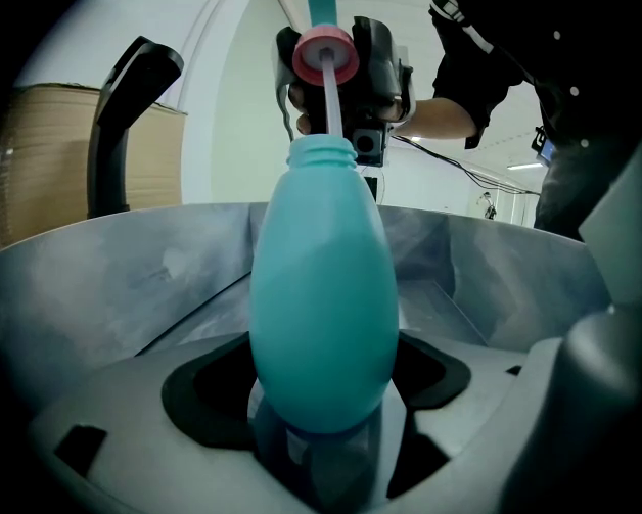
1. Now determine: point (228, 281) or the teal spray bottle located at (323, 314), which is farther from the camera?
point (228, 281)
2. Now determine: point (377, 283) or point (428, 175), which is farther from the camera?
point (428, 175)
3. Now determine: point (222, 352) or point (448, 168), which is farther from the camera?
point (448, 168)
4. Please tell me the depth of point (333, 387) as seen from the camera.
around 62 mm
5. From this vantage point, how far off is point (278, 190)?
around 76 mm
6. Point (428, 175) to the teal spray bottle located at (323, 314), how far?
around 2838 mm
